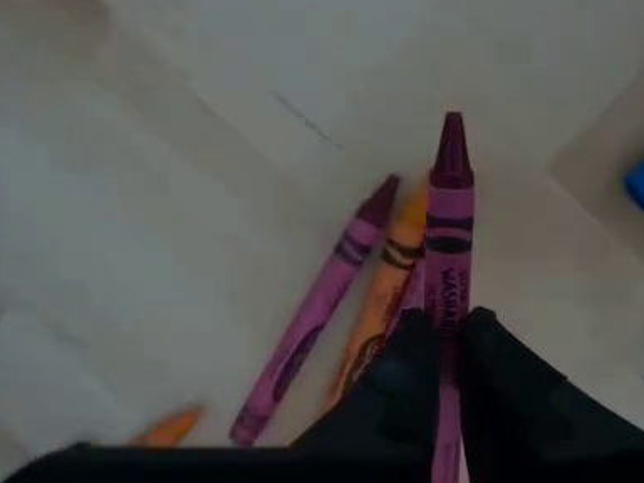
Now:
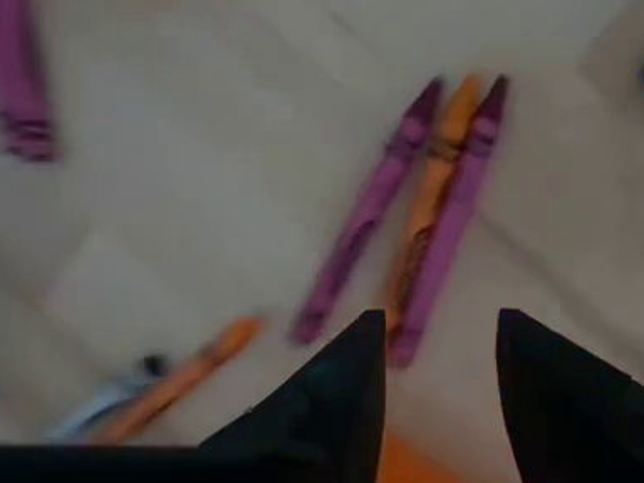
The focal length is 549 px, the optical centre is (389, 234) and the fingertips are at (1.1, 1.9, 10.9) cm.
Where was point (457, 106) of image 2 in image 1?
[414, 210]
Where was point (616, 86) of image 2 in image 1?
[592, 192]
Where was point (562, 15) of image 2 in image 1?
[536, 114]
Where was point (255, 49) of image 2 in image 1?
[186, 130]
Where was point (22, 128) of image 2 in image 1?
out of view
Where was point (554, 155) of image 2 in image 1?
[521, 263]
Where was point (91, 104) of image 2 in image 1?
out of view
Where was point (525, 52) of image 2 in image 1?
[493, 152]
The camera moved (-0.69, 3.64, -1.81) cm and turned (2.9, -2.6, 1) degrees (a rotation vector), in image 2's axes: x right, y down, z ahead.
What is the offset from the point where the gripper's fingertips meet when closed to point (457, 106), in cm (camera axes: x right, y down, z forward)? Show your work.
Same point in image 1: (414, 210)
Lens distortion: small
Corrected for the turn = (414, 210) rotated by (-2.9, 2.6, -1) degrees = (439, 237)
Disparity in y = 237 - 106 = 131 px
Pixels from centre = 237 - 234 = 3 px
Depth = (focal length · move down - pixels from centre · move ahead) / disparity = (549 · 3.64 - 3 · (-1.81)) / 131 = (1998.36 - (-5.43)) / 131 = 2003.79 / 131 = 15.3 cm
Right of the camera = (x - centre x) · depth / focal length = (457 - 389) · 15.3 / 549 = 1.9 cm
Down from the camera = (y - centre y) · depth / focal length = (106 - 234) · 15.3 / 549 = -3.6 cm
Offset = (right, down, depth) - fingertips = (1.9, -3.6, 15.3) - (1.1, 1.9, 10.9) = (0.8, -5.5, 4.4) cm
Is that point where the fingertips would close? no
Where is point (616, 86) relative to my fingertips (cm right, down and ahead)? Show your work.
Same point in image 1: (592, 192)
Lens distortion: small
Corrected for the turn = (592, 192) rotated by (-2.9, 2.6, -1) degrees = (620, 216)
Disparity in y = 216 - 86 = 130 px
Pixels from centre = 216 - 234 = -18 px
Depth = (focal length · move down - pixels from centre · move ahead) / disparity = (549 · 3.64 - (-18) · (-1.81)) / 130 = (1998.36 - 32.58) / 130 = 1965.78 / 130 = 15.1 cm
Right of the camera = (x - centre x) · depth / focal length = (616 - 389) · 15.1 / 549 = 6.2 cm
Down from the camera = (y - centre y) · depth / focal length = (86 - 234) · 15.1 / 549 = -4.1 cm
Offset = (right, down, depth) - fingertips = (6.2, -4.1, 15.1) - (1.1, 1.9, 10.9) = (5.1, -6.0, 4.2) cm
Is that point where the fingertips would close? no
